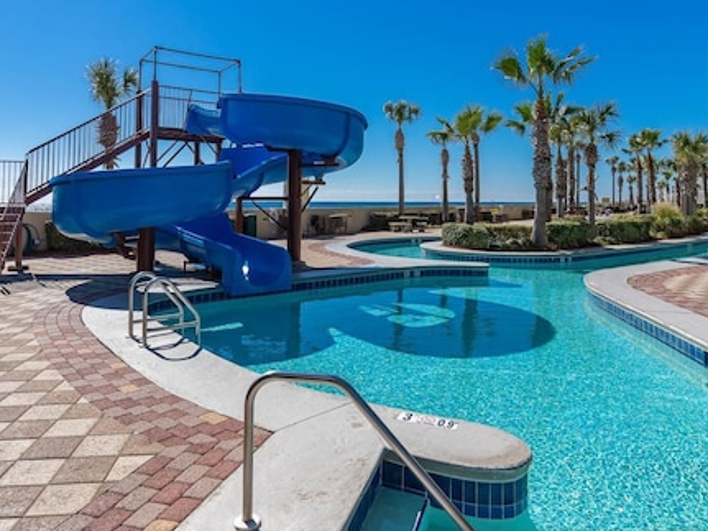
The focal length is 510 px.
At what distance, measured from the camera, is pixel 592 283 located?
35.4 ft

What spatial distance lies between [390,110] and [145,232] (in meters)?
31.2

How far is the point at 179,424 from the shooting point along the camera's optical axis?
4.07 m

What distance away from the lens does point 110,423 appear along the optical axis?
4158 millimetres

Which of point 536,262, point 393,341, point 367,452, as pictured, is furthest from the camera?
point 536,262

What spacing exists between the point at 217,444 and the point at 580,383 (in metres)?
4.28

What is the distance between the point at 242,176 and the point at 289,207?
1415 mm

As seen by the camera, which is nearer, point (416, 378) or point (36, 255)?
point (416, 378)

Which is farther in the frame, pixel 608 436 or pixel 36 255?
pixel 36 255

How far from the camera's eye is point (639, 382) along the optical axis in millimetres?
5865

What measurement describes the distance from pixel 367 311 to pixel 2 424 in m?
6.69

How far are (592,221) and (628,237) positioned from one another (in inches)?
70.0

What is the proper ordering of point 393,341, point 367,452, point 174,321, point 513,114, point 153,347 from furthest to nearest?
point 513,114 > point 174,321 > point 393,341 > point 153,347 > point 367,452

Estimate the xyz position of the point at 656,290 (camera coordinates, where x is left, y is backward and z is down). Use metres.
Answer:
(-6.38, -10.19, 0.52)

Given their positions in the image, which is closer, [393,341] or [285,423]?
[285,423]

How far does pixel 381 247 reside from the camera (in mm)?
23849

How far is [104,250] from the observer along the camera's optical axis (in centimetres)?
1947

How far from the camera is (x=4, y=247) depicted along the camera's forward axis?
1224cm

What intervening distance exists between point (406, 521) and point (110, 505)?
170cm

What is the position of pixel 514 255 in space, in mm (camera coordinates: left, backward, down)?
(-5570, -17078, -347)

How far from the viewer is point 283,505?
9.35ft

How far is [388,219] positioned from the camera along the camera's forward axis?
105ft

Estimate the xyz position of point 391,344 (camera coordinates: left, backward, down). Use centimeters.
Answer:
(-60, -776, 120)
